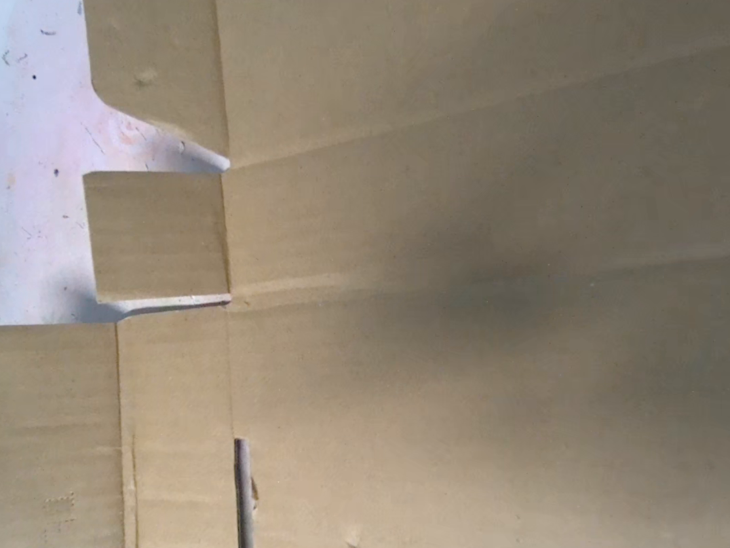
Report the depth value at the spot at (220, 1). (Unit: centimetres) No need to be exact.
around 19 centimetres
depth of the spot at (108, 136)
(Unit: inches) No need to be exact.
around 8 inches
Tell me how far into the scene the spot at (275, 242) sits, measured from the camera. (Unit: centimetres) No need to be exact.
around 18 centimetres
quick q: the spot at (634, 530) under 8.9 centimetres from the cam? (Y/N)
N
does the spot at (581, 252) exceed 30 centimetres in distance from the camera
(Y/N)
N
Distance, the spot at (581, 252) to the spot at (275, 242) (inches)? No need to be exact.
around 4 inches
